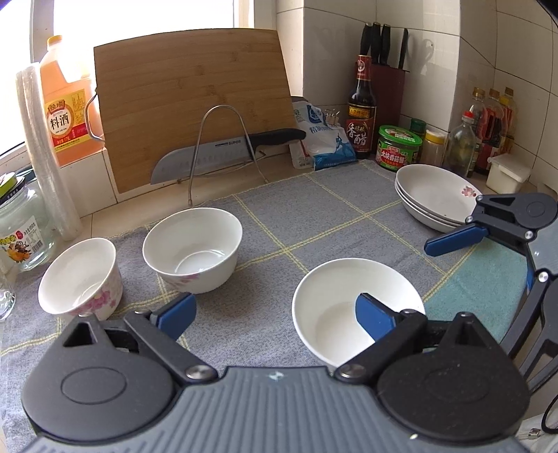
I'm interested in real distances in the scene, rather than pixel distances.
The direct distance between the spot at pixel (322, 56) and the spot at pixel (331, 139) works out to 8.6 in.
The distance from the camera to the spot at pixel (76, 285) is 9.5 in.
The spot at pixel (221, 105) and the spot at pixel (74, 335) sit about 15.0 in from each other.
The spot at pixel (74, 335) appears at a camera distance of 2.8 in.
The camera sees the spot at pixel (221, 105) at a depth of 14.4 in.
